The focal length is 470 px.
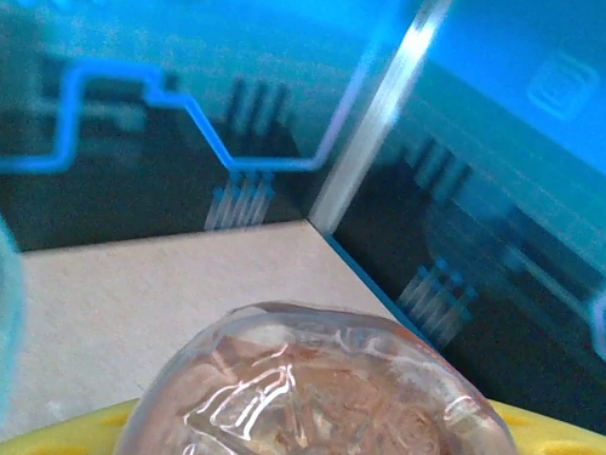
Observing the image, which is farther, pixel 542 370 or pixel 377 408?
pixel 542 370

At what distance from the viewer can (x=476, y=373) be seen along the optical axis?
82.5 cm

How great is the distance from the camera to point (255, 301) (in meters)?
0.778

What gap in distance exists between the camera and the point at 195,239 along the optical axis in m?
0.845

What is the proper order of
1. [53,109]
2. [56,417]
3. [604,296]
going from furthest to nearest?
[604,296] → [53,109] → [56,417]

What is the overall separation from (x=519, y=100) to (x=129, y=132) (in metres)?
0.583

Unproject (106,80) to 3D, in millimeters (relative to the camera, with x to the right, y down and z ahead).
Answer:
(-243, -180, 587)

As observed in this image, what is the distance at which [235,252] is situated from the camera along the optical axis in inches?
33.86

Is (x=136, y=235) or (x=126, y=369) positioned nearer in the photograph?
(x=126, y=369)

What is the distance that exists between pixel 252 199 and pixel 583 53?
570 mm

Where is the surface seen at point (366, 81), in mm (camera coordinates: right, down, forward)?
(116, -263, 869)

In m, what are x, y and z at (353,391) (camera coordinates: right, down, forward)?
(0.007, 0.024, 0.068)

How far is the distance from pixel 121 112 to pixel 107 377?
340 millimetres

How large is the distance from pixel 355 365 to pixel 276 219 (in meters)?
0.912

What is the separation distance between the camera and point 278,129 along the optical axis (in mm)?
817

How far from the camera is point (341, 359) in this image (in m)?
0.070

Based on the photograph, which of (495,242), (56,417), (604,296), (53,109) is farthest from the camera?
(495,242)

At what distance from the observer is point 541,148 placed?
0.717m

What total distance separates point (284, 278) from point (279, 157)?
220 mm

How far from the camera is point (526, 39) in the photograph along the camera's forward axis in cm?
71.8

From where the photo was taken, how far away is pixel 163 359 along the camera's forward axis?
24.35 inches

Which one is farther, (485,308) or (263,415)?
(485,308)

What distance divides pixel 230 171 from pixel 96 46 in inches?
12.05
